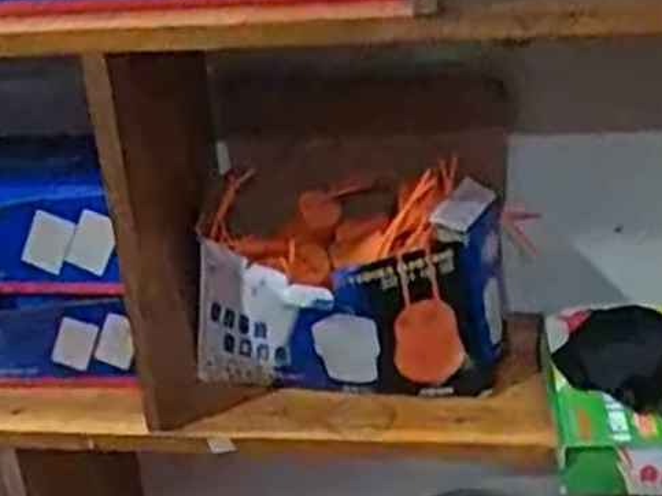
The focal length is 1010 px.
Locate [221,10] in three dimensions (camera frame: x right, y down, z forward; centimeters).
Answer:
(-7.3, -15.8, 67.6)

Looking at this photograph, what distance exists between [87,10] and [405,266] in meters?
0.30

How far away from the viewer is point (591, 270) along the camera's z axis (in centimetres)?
86.5

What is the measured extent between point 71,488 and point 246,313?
477mm

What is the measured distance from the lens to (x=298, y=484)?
102.9 cm

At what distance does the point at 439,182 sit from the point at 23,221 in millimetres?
319

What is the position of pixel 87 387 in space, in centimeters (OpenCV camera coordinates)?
(-20.3, 11.6, 83.9)

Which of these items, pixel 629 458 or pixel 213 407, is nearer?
pixel 629 458

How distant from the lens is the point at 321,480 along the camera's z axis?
1024 mm

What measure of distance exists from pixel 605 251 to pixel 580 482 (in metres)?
0.27

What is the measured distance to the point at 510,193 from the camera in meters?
0.81

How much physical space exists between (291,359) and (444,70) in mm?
250

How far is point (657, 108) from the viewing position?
2.582 feet

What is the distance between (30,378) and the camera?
0.84 metres

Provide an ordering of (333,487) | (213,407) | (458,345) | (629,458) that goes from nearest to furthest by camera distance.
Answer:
(629,458) < (458,345) < (213,407) < (333,487)

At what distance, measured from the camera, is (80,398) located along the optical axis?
0.84 metres

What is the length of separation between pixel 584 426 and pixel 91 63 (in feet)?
1.35

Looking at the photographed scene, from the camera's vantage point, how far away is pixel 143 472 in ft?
3.54

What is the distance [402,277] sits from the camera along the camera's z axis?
2.363ft

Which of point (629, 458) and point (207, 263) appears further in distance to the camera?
point (207, 263)

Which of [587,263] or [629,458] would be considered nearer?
[629,458]

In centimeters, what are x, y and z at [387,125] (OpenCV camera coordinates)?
(4.6, -10.0, 82.4)

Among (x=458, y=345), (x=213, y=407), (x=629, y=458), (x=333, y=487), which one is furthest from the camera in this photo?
(x=333, y=487)
